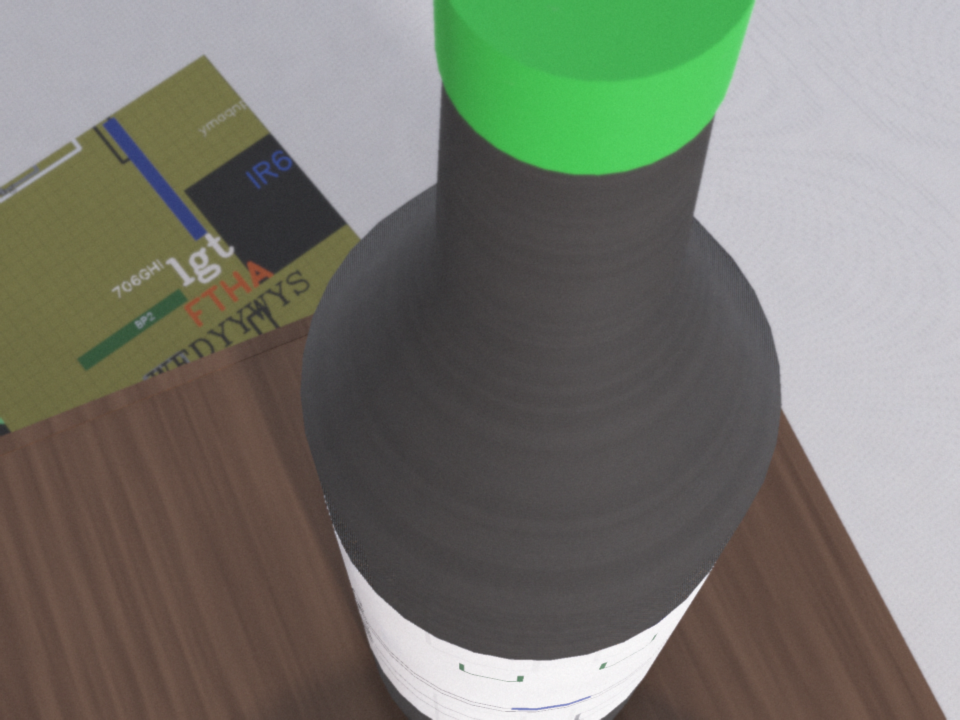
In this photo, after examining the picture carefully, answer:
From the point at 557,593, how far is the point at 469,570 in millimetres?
13

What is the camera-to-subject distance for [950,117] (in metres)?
2.171

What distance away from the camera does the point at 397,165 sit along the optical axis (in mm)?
2137

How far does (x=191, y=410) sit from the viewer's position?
44.1cm

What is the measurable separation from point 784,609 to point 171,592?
0.543 feet

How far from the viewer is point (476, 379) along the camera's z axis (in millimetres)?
201

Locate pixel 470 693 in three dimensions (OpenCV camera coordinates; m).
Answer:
(-0.002, 0.066, 0.310)

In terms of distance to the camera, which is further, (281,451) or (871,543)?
(871,543)

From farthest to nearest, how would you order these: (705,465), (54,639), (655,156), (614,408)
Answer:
(54,639)
(705,465)
(614,408)
(655,156)

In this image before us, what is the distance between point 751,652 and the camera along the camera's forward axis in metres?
0.418

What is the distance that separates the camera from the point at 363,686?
41.4 centimetres

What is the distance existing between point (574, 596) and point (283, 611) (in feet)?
0.672

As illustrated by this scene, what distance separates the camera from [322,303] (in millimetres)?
248

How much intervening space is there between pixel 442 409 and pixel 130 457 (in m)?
0.247

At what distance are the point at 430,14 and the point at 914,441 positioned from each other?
89.1cm

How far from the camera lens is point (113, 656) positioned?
0.417 metres

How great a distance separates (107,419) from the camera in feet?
1.444

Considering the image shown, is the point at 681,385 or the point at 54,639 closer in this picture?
the point at 681,385

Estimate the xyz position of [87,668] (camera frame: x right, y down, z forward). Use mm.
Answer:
(-104, 82, 415)

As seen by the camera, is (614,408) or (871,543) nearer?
(614,408)

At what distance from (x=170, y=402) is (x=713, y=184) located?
1.754 metres

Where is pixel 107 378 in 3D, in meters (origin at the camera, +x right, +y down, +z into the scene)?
(-0.259, 0.013, 1.090)

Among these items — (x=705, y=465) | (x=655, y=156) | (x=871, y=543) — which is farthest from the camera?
(x=871, y=543)
